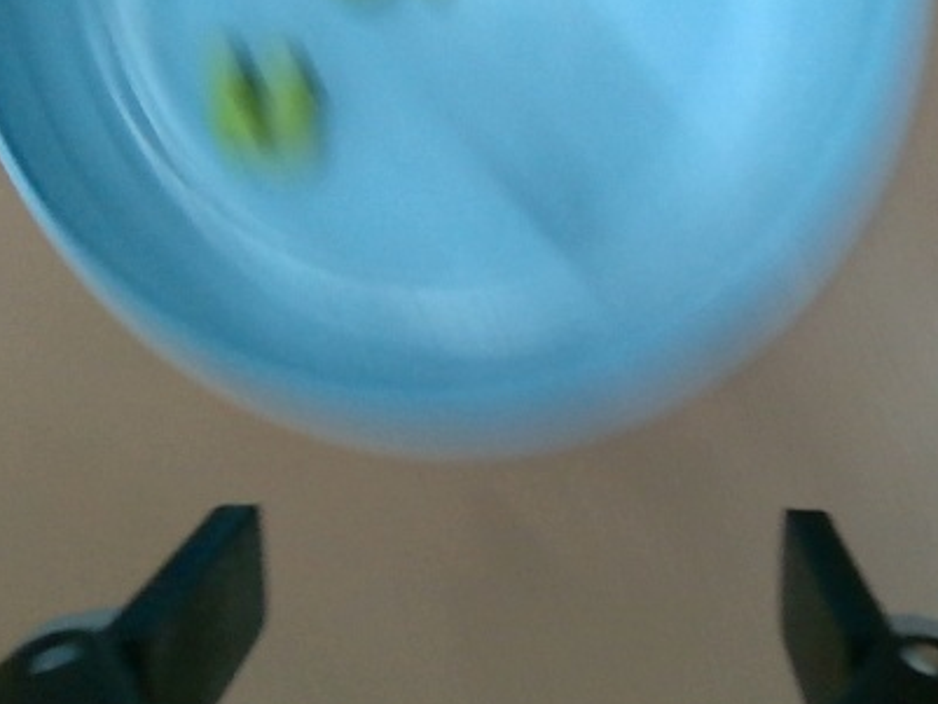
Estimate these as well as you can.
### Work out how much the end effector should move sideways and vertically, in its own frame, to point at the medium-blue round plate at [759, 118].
To center the medium-blue round plate at [759, 118] on the tool axis, the gripper moves 50 millimetres to the right and 81 millimetres up.

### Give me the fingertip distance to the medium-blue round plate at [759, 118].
The medium-blue round plate at [759, 118] is located 103 millimetres from the end effector's fingertips.

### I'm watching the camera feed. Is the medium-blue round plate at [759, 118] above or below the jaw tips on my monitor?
In the camera image, the medium-blue round plate at [759, 118] is above the jaw tips.

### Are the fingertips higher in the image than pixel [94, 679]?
Yes.

